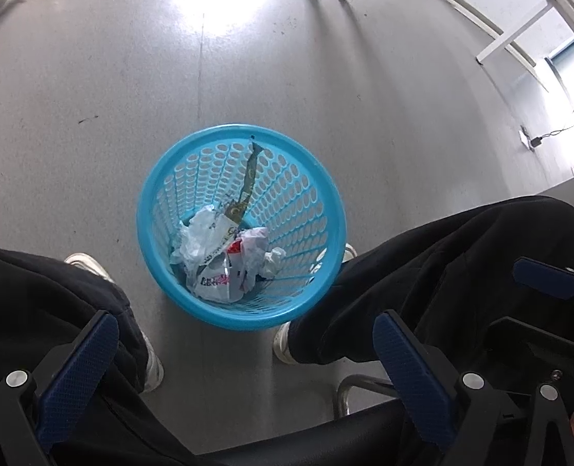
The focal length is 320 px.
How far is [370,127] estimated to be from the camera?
0.81 meters

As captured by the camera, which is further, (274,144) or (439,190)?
(439,190)

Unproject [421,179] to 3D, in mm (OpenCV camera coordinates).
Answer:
(391, -150, 843)

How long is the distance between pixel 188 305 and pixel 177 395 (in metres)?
0.29

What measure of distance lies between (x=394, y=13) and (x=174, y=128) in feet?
3.86

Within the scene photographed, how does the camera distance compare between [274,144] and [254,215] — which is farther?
[254,215]

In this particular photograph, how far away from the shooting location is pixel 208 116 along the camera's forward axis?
0.64m

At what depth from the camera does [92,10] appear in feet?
1.90

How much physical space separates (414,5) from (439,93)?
702 mm

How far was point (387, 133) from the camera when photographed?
83.5 cm

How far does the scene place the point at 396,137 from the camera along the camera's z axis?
84.6cm

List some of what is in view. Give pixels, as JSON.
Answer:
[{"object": "black chair seat", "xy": [318, 443]}, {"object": "blue perforated plastic basket", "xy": [159, 217]}]

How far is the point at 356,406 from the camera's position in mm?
621

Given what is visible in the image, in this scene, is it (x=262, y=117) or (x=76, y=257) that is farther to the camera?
(x=262, y=117)

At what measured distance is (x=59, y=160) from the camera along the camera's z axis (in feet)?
1.62

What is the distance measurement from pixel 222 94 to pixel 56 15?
56.2 cm

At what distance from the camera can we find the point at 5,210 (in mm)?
432

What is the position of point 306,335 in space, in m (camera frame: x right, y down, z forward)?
(0.034, 0.166, 0.493)
